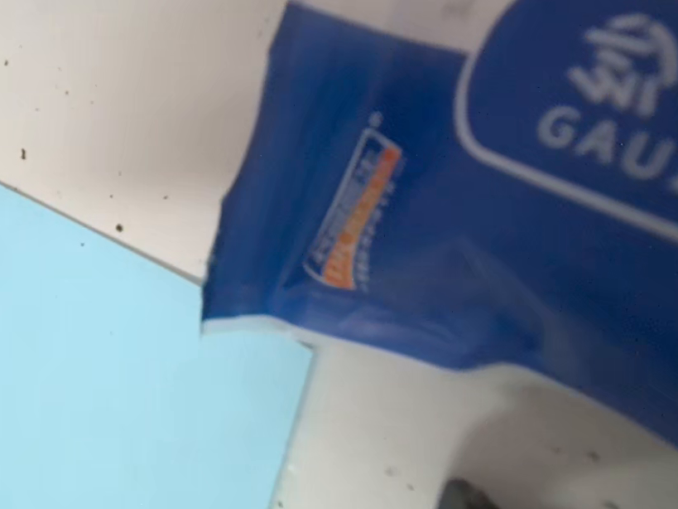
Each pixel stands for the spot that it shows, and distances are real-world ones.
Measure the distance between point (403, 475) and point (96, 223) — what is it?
0.091 meters

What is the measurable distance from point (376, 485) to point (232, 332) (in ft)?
0.134

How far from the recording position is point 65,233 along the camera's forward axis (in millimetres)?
146

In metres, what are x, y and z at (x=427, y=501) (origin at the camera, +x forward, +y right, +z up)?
(0.125, 0.015, -0.044)

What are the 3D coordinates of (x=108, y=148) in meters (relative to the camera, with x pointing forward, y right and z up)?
(0.139, -0.061, 0.026)

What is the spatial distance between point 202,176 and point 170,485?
0.074 m

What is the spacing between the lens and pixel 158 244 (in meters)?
0.137

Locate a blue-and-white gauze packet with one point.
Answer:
(668, 185)

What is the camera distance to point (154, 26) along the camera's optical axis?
0.131m

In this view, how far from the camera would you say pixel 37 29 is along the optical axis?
14.3 centimetres

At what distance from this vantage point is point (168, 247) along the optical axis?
0.136 metres

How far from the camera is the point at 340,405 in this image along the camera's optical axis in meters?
0.128

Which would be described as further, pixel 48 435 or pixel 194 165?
pixel 48 435

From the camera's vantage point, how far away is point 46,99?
0.144m

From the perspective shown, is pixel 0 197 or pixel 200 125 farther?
pixel 0 197

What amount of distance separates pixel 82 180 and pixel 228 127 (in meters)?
0.048

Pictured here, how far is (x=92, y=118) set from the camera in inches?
5.50

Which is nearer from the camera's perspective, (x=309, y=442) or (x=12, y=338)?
(x=309, y=442)
